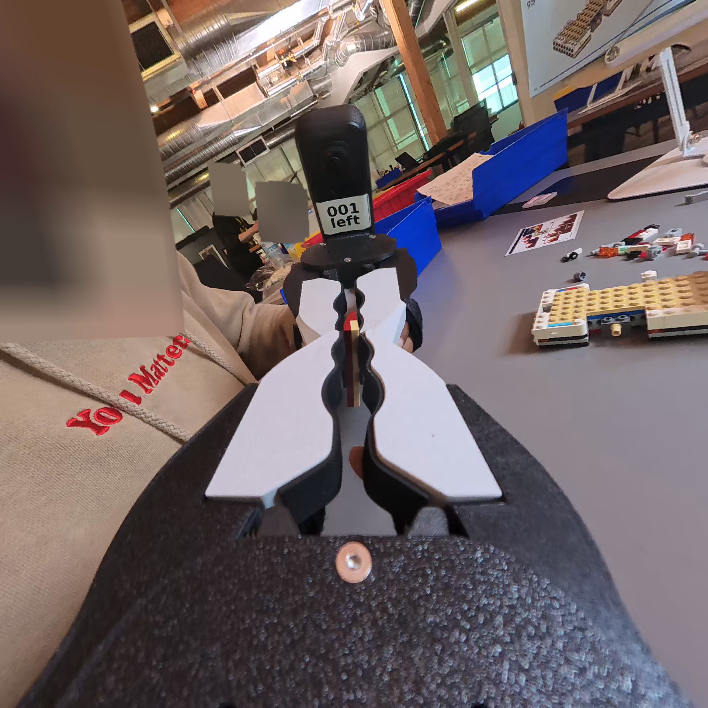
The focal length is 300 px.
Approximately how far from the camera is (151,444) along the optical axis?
0.628ft

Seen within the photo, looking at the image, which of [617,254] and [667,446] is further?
[617,254]

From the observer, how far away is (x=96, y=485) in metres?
0.159

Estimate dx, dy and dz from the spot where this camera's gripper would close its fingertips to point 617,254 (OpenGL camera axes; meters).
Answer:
(0.266, 0.092, -0.155)

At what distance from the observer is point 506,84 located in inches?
194.88

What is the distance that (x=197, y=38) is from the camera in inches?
104.16

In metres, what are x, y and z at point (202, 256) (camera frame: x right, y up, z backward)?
(-1.471, 0.954, -2.894)

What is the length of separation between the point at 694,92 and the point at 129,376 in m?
2.073

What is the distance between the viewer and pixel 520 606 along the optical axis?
4.5 centimetres

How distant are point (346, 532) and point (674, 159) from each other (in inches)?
24.50

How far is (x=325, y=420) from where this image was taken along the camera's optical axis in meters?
0.082

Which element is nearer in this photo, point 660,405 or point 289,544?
point 289,544

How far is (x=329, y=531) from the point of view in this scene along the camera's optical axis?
0.680ft

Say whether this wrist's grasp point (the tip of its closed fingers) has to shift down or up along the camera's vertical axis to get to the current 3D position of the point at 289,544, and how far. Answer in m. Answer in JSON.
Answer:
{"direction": "down", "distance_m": 0.041}

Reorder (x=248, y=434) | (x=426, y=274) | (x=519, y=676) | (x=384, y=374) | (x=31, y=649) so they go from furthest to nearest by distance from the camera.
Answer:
1. (x=426, y=274)
2. (x=31, y=649)
3. (x=384, y=374)
4. (x=248, y=434)
5. (x=519, y=676)

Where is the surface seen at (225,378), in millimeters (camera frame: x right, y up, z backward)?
(-119, -23, -275)

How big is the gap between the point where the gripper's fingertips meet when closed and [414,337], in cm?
8.4

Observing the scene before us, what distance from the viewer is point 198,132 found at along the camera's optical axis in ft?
15.328

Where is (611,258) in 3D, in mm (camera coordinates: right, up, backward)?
(260, 96, -300)

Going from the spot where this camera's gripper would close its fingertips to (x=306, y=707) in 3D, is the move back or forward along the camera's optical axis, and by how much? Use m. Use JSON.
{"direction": "back", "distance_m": 0.108}

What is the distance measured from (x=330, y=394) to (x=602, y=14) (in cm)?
53.0

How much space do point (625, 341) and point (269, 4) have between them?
4270 mm

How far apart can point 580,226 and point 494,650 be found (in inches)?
19.54

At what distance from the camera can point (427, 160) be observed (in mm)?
3104

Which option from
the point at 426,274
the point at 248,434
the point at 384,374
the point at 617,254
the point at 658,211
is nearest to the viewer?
the point at 248,434

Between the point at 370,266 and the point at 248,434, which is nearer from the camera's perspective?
the point at 248,434

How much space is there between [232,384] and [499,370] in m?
0.239
